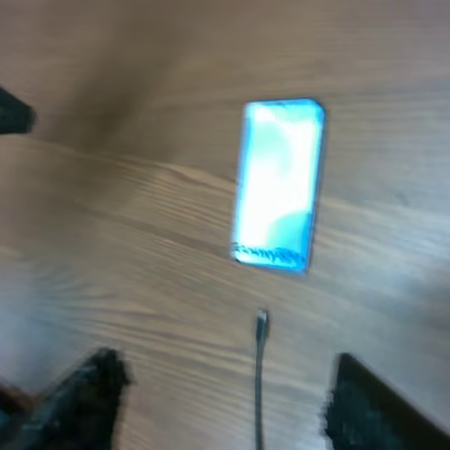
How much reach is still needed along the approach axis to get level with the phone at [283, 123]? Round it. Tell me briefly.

The axial distance from the jaws to the phone at [283, 123] is 0.32 m.

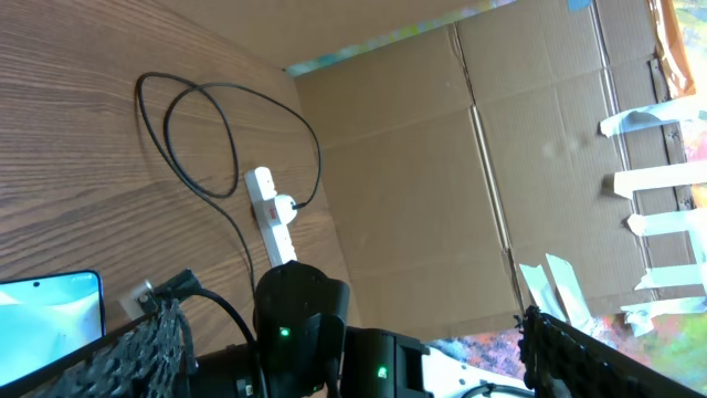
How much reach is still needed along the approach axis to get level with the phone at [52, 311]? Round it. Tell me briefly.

The axial distance from the jaws to the phone at [52, 311] is 0.14 m.

